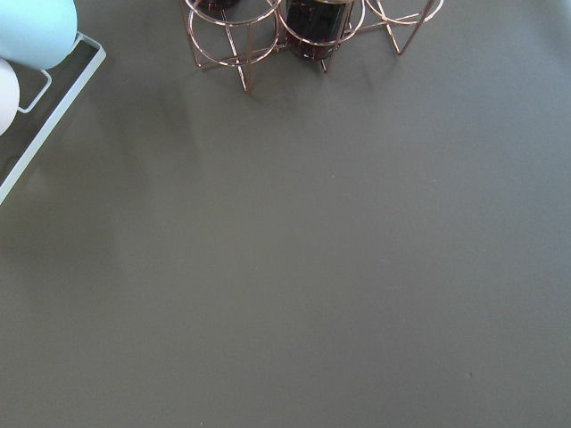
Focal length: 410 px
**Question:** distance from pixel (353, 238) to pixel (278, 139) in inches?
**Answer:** 5.1 in

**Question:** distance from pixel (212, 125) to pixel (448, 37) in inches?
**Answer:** 11.4 in

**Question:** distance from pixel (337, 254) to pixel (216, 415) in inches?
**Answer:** 7.4 in

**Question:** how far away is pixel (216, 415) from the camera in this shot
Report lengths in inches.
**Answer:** 15.0 in

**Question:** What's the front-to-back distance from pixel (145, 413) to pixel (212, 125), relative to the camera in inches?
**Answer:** 2.3 in

